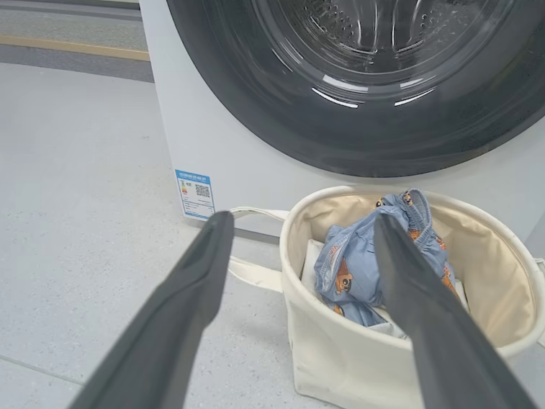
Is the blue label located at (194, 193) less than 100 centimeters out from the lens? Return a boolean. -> True
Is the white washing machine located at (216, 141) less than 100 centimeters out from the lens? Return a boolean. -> True
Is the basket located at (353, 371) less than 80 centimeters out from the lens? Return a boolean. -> True
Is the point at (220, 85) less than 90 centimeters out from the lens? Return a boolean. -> True
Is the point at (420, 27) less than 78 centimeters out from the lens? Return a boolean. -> True
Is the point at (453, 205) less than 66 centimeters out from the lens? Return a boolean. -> True
